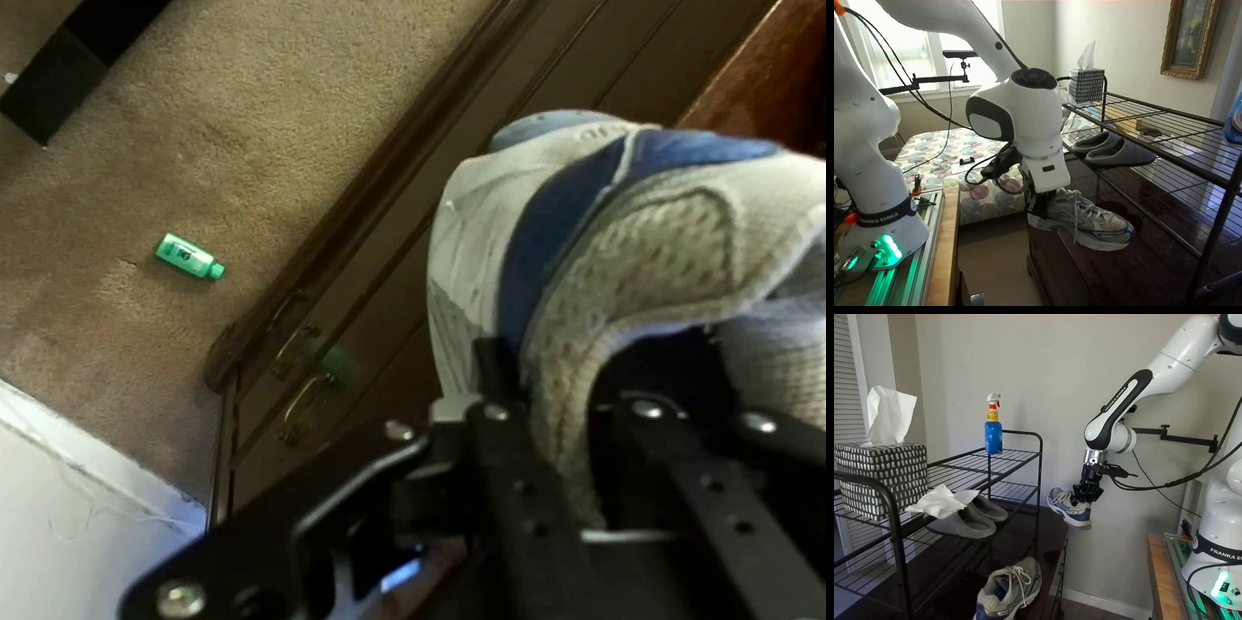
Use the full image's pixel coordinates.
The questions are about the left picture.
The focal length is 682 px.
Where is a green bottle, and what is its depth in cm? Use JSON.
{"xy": [189, 258], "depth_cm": 103.4}
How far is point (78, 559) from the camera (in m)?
0.88
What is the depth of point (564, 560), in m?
0.08
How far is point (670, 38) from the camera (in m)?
0.42
